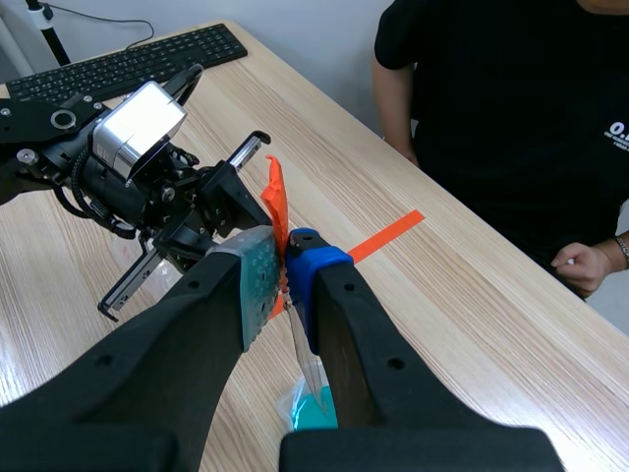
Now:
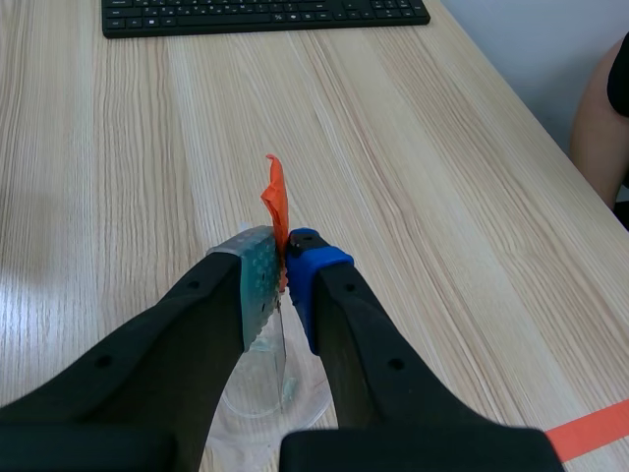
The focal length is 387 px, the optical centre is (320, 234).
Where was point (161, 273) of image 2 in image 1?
[111, 246]
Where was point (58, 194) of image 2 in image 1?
[29, 224]
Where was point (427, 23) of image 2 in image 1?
[246, 54]
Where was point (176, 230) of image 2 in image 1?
hidden
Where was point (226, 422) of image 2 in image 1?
hidden
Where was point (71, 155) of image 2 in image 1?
[29, 201]
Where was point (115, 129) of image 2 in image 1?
hidden
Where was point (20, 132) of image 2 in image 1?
out of view
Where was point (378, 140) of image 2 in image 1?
[227, 137]
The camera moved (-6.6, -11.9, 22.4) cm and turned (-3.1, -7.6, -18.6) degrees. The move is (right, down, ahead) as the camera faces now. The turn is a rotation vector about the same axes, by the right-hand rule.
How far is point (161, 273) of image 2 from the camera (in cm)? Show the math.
Same point in image 1: (111, 246)
Lens distortion: small
With the camera's turn undone = (111, 246) rotated by (3.1, 7.6, 18.6) degrees = (182, 170)
Shift in y = 170 - 273 = -103 px
Pixels from centre = 170 - 234 = -64 px
Depth = (focal length × move down - pixels from centre × move ahead) / shift = (387 × (-11.9) - (-64) × 22.4) / (-103) = (-4605.3 - (-1433.6)) / (-103) = -3171.7 / (-103) = 30.8 cm
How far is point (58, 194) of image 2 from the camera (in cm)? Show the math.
Same point in image 1: (29, 224)
Lens distortion: small
With the camera's turn undone = (29, 224) rotated by (3.1, 7.6, 18.6) degrees = (119, 127)
Shift in y = 127 - 194 = -67 px
Pixels from centre = 127 - 234 = -107 px
Depth = (focal length × move down - pixels from centre × move ahead) / shift = (387 × (-11.9) - (-107) × 22.4) / (-67) = (-4605.3 - (-2396.8)) / (-67) = -2208.5 / (-67) = 33.0 cm
